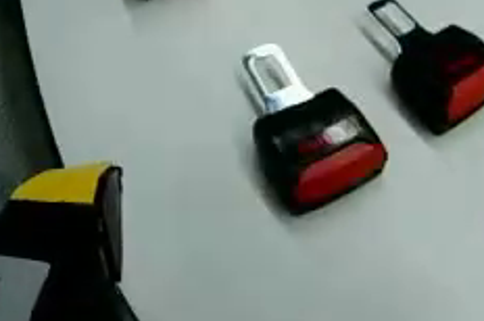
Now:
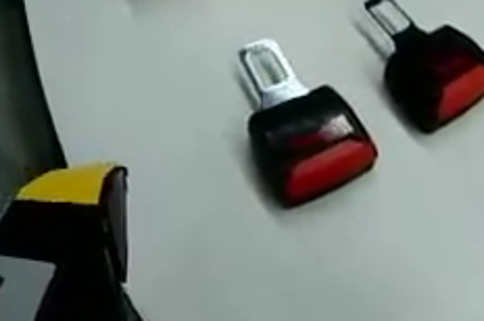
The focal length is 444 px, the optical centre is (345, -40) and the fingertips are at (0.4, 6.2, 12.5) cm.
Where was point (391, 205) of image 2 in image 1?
[401, 208]
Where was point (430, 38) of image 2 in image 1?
[437, 39]
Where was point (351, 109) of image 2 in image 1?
[359, 111]
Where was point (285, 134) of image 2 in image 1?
[292, 139]
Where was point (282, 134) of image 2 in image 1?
[289, 139]
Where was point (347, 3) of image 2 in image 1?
[350, 6]
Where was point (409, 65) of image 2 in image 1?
[417, 67]
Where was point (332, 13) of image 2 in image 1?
[336, 17]
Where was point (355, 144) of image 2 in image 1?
[365, 147]
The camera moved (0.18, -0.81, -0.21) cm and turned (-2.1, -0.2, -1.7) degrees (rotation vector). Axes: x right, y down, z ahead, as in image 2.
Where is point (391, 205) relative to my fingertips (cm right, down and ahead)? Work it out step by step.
In image 1: (401, 208)
Lens distortion: large, but it mostly cancels out here
Corrected for the turn = (401, 208) rotated by (2.1, 0.2, 1.7) degrees = (394, 189)
Disparity in y = 189 - 205 = -16 px
Pixels from centre = 189 - (-40) = 229 px
Depth = (focal length · move down - pixels from centre · move ahead) / disparity = (444 · (-0.81) - 229 · (-0.21)) / (-16) = (-359.64 - (-48.09)) / (-16) = -311.55 / (-16) = 19.5 cm
Right of the camera ≈ 2.2 cm
Down from the camera ≈ 12.1 cm
From the fingertips = (right, down, depth) - fingertips = (2.2, 12.1, 19.5) - (0.4, 6.2, 12.5) = (1.8, 5.9, 7.0) cm
Would closing now pinch that exact spot? no
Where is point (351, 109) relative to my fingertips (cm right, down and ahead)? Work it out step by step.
In image 1: (359, 111)
Lens distortion: small
Corrected for the turn = (359, 111) rotated by (2.1, 0.2, 1.7) degrees = (356, 93)
Disparity in y = 93 - 109 = -16 px
Pixels from centre = 93 - (-40) = 133 px
Depth = (focal length · move down - pixels from centre · move ahead) / disparity = (444 · (-0.81) - 133 · (-0.21)) / (-16) = (-359.64 - (-27.93)) / (-16) = -331.71 / (-16) = 20.7 cm
Right of the camera ≈ 0.3 cm
Down from the camera ≈ 7.3 cm
From the fingertips = (right, down, depth) - fingertips = (0.3, 7.3, 20.7) - (0.4, 6.2, 12.5) = (-0.1, 1.1, 8.2) cm
Would closing now pinch that exact spot? no
